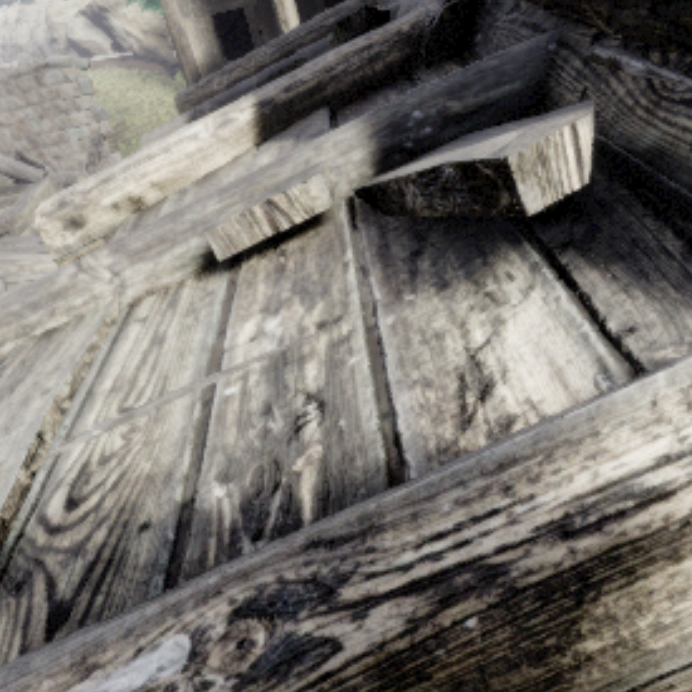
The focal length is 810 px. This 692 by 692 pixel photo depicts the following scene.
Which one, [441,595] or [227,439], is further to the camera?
[227,439]

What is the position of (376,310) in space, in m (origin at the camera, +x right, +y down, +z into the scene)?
(0.08, -0.07, 1.98)

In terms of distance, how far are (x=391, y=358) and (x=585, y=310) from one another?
0.42 m

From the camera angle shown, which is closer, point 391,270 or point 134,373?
point 391,270

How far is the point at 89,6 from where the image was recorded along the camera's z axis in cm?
5749

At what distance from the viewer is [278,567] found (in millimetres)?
1013

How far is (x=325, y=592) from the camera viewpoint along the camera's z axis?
3.12 ft

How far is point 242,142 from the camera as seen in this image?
4711 mm

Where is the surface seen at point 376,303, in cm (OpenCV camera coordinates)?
(9, -9, 202)

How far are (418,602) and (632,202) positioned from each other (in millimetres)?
1271

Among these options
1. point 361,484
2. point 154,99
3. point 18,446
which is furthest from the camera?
point 154,99

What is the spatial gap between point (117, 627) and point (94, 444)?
1054 mm

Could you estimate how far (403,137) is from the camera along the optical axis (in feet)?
9.66

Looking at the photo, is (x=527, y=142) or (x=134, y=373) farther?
(x=134, y=373)

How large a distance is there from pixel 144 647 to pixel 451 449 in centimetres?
57

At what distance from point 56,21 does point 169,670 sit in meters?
64.6

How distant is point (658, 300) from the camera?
1.43 meters

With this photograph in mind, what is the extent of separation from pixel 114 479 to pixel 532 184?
3.52 feet

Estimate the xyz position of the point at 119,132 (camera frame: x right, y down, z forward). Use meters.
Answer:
(-9.50, -8.89, 40.09)

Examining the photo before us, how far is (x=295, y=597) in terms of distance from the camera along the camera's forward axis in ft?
3.17

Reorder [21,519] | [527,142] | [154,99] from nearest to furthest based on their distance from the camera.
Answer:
1. [527,142]
2. [21,519]
3. [154,99]

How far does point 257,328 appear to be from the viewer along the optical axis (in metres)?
2.24

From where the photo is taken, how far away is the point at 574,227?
6.14 ft
